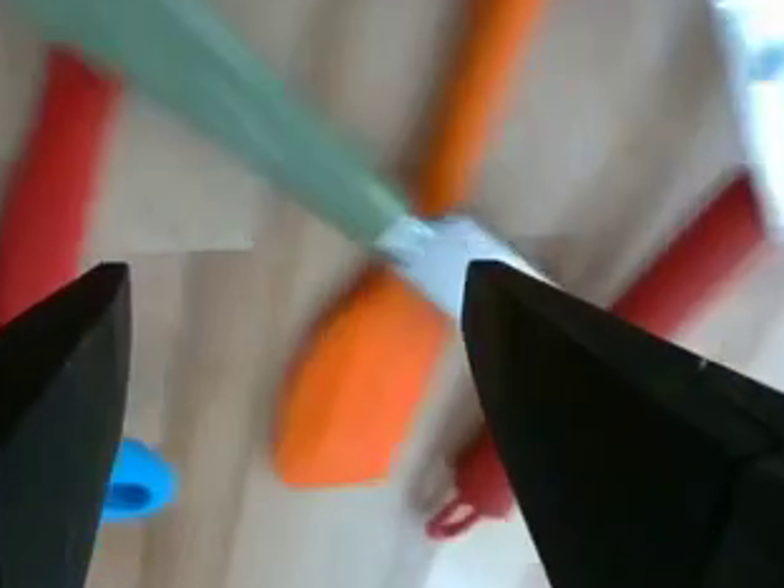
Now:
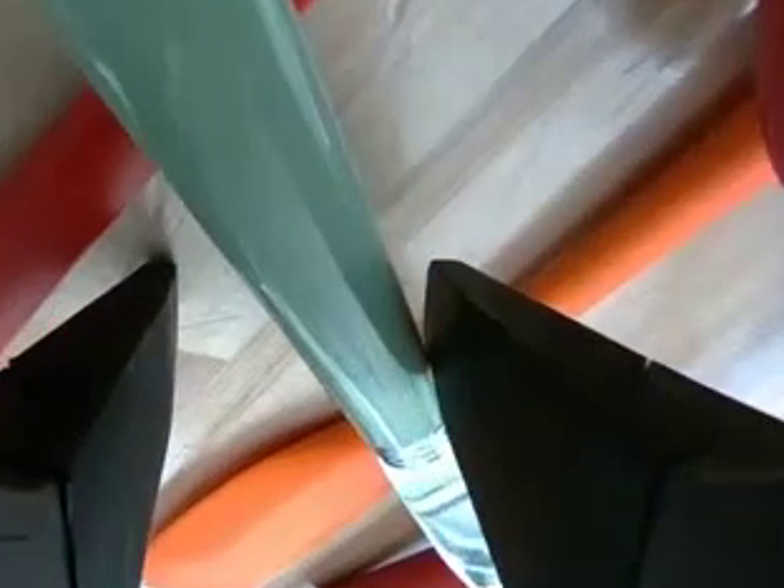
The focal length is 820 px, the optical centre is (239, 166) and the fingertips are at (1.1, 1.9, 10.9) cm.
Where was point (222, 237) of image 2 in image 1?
[213, 131]
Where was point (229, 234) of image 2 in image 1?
[218, 129]
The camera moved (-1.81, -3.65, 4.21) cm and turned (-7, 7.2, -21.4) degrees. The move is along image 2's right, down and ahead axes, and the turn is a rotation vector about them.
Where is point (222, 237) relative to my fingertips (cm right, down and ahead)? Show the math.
Same point in image 1: (213, 131)
Lens distortion: small
Without the rotation = (213, 131) rotated by (7, -7.2, 21.4) degrees = (144, 4)
Disparity in y = 4 − 237 = -233 px
Pixels from centre = 4 − 166 = -162 px
Depth = (focal length × move down − pixels from centre × move ahead) / disparity = (820 × (-3.65) − (-162) × 4.21) / (-233) = (-2993 − (-682.02)) / (-233) = -2310.98 / (-233) = 9.9 cm
Right of the camera = (x − centre x) × depth / focal length = (222 − 239) × 9.9 / 820 = -0.2 cm
Down from the camera = (y − centre y) × depth / focal length = (237 − 166) × 9.9 / 820 = 0.9 cm
From the fingertips = (right, down, depth) − fingertips = (-0.2, 0.9, 9.9) − (1.1, 1.9, 10.9) = (-1.3, -1.0, -1.0) cm
Between the fingers? maybe
